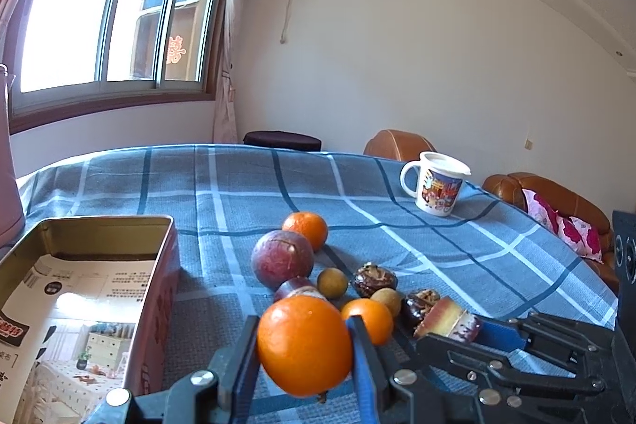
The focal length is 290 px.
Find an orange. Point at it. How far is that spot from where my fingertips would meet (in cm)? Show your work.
Where the fingertips would meet: at (303, 325), depth: about 13.1 cm
Orange: at (305, 354), depth: about 9.1 cm
Forward = object depth - fingertip depth = 9.1 - 13.1 = -4.0 cm
Right of the fingertips: about 0.1 cm
Down from the fingertips: about 0.0 cm
Straight-line distance = sqrt(forward^2 + right^2 + down^2) = sqrt((-4.0)^2 + 0.1^2 + 0.0^2) = 4.0 cm
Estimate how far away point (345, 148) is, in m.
2.438
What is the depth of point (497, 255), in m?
0.371
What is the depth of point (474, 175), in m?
2.340
